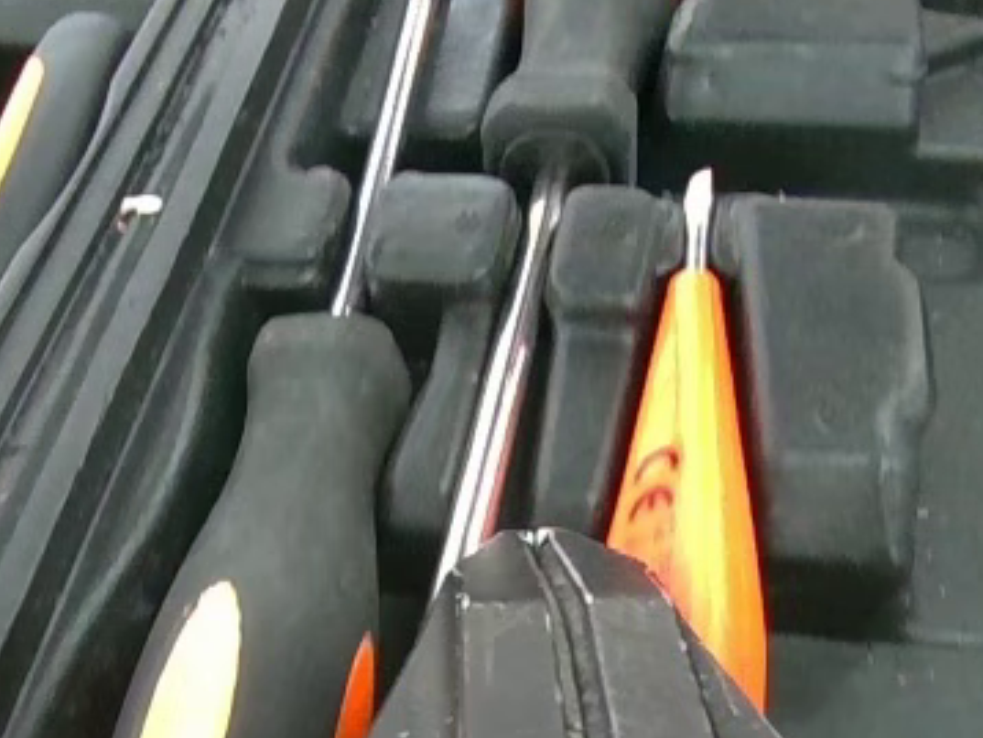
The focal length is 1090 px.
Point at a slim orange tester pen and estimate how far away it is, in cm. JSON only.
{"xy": [696, 495], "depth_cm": 10.7}
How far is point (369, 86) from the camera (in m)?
0.164
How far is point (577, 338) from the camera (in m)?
0.125
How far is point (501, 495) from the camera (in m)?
0.119
